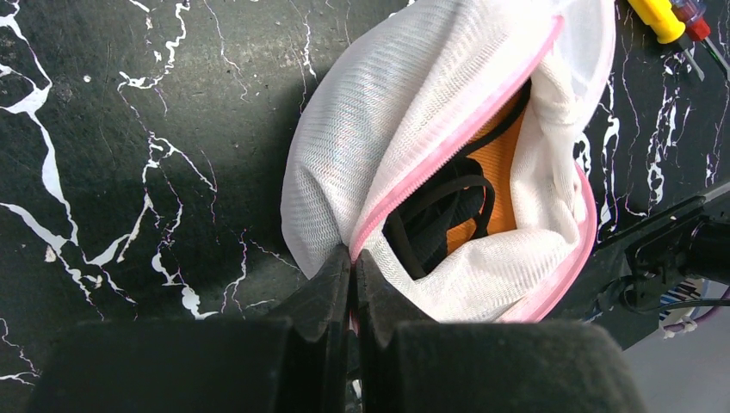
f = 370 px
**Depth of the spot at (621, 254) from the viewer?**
About 36 cm

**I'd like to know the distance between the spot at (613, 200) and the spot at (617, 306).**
About 11 cm

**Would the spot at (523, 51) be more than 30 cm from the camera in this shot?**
No

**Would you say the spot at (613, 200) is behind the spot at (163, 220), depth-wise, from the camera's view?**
Yes

